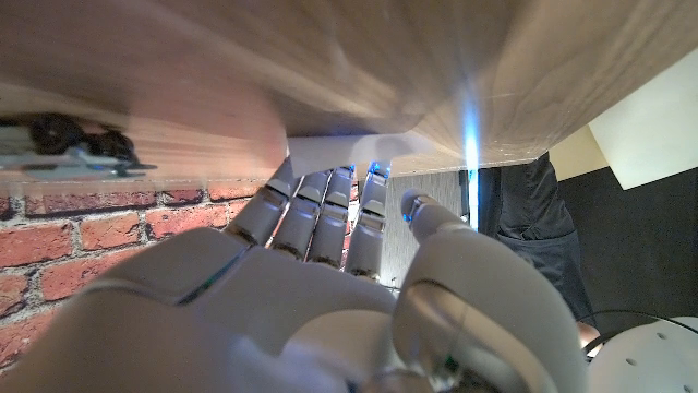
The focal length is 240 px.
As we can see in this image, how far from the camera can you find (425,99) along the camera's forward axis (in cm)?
10.4

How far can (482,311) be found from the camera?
2.03 inches

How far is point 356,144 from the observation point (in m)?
0.149

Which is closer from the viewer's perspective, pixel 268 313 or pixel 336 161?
pixel 268 313

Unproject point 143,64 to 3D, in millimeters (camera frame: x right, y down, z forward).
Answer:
(-52, -32, 60)

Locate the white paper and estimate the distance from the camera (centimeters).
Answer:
(349, 146), 14.7 centimeters

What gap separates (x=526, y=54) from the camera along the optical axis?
2.82 inches

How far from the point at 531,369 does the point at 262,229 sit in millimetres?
91

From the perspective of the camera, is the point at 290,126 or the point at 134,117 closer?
the point at 134,117

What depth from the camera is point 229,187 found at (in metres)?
0.686

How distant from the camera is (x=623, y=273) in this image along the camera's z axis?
57.77 inches

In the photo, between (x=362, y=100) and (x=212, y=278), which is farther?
(x=362, y=100)

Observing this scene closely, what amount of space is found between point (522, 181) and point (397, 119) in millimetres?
1344

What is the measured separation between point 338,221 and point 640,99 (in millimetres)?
2060

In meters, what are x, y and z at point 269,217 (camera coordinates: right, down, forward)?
(-0.036, 0.005, 0.105)

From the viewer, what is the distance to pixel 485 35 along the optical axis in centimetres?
6.1

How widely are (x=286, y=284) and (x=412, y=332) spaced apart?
0.034 meters

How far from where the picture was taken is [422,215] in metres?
0.110
